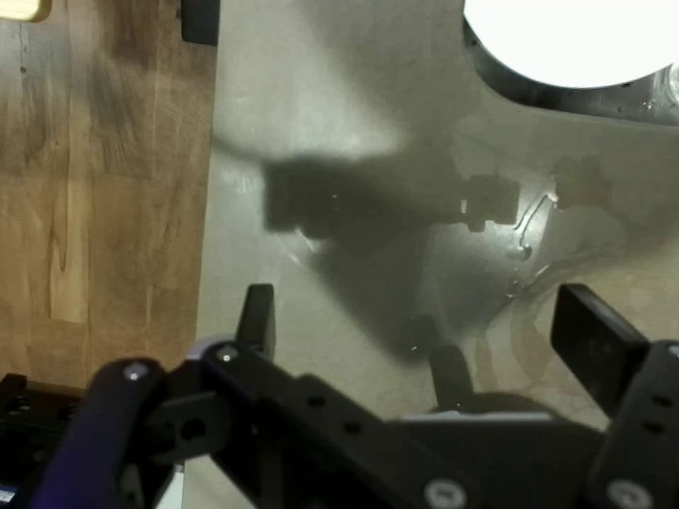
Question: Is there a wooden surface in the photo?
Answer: Yes, there is.

Question: Can you tell how far the point at (83, 56) is from the camera? Tell me briefly.
Answer: Around 106.4 cm.

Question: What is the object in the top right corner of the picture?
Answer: It is a white object with a rounded edge, like a plate or bowl.

Question: I'm wondering how far the point at (587, 489) is from the white bowl seen at (601, 34). Tell me briefly.
Answer: Just about 31.1 cm.

Question: Check whether the distance from the camera to the point at (258, 346) exceeds 7.7 cm. Reply YES or NO.
Answer: YES

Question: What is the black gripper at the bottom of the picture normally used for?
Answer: It is used for grasping and holding objects.

Question: Distance of the white bowl seen at (601, 34) from the lens? Tell me briefly.
Answer: Its depth is about 31.1 cm.

